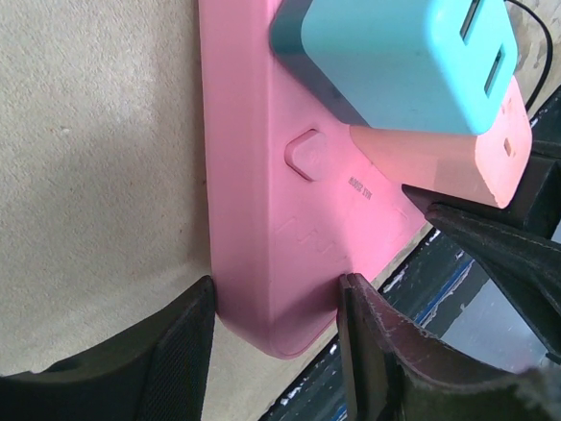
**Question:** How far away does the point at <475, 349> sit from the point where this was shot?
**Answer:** The camera is 39.4 centimetres from the point at <475, 349>.

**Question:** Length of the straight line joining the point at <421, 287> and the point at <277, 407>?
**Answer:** Close to 12.2 centimetres.

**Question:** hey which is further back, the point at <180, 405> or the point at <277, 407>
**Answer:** The point at <277, 407> sits farther back.

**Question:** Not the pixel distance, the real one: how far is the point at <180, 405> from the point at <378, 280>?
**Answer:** Straight line: 17.7 centimetres.

